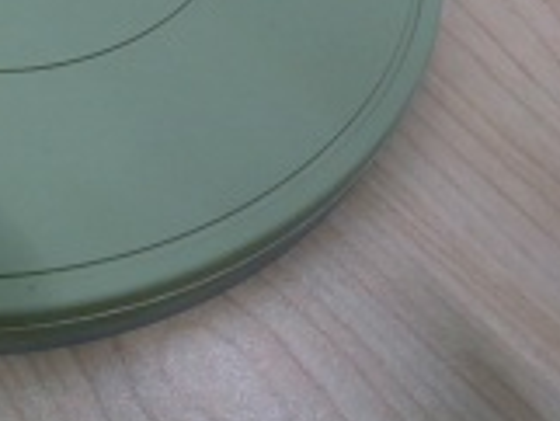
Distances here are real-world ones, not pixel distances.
how far is it pixel (175, 189) to pixel (231, 238)
About 1.1 centimeters.

How far is pixel (346, 140) from pixel (547, 314)?
About 4.3 centimeters.

What is the true 3D distance from pixel (394, 370) to pixel (286, 283)?
About 2.1 centimeters.

please estimate depth for pixel (346, 140)
About 12.3 centimeters.

From the camera, how far is pixel (286, 283)?
About 12.2 centimeters.

If I'm looking through this camera, how far away is pixel (231, 238)?
About 11.4 centimeters.

depth from camera for pixel (394, 370)
About 11.9 centimeters.

Please tell me the depth of pixel (175, 189) as seen from the camera.
About 11.4 centimeters.

